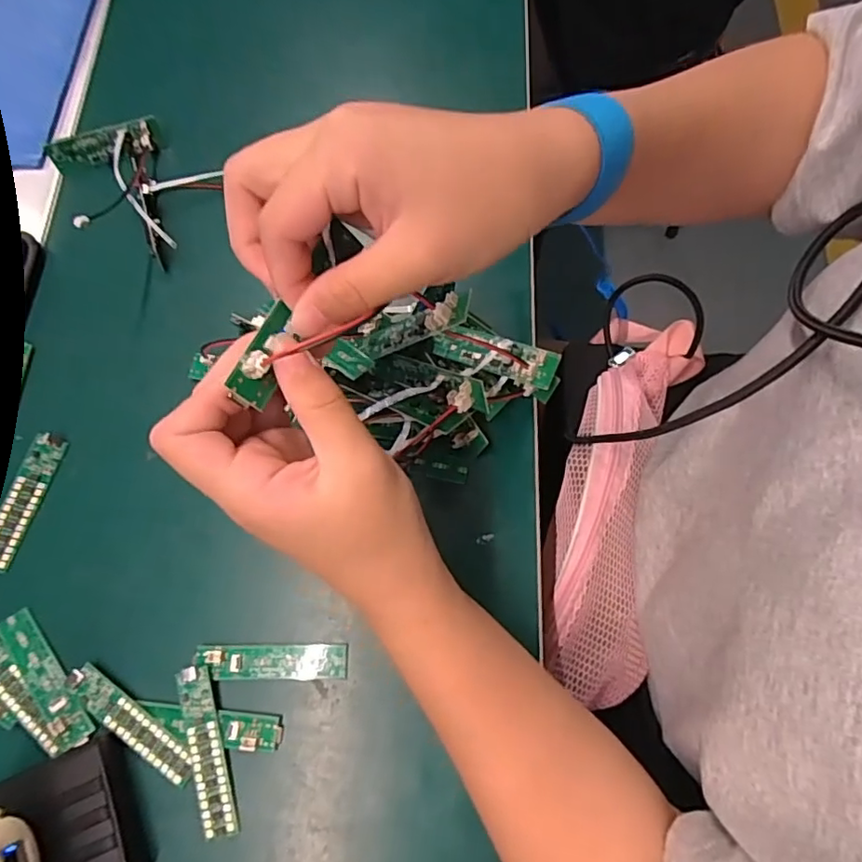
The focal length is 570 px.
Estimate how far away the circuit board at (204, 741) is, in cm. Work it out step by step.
Opposite edges: (190, 666), (223, 836)
Real size ≈ 9.1 cm
Apparent size = sqrt((223 - 190)^2 + (836 - 666)^2) = 173 px
Depth = focal length * real size / apparent size = 570 * 9.1 / 173 = 30.0 cm
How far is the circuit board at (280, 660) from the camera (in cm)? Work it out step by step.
Opposite edges: (194, 662), (347, 662)
Real size ≈ 8.4 cm
Apparent size = 347 - 194 = 153 px
Depth = focal length * real size / apparent size = 570 * 8.4 / 153 = 31.3 cm
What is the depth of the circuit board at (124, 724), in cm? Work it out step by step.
Opposite edges: (71, 674), (190, 773)
Real size ≈ 8.3 cm
Apparent size = sqrt((190 - 71)^2 + (773 - 674)^2) = 155 px
Depth = focal length * real size / apparent size = 570 * 8.3 / 155 = 30.5 cm
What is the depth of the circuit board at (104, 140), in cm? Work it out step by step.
Opposite edges: (48, 158), (159, 132)
Real size ≈ 8.3 cm
Apparent size = sqrt((159 - 48)^2 + (158 - 132)^2) = 114 px
Depth = focal length * real size / apparent size = 570 * 8.3 / 114 = 41.5 cm
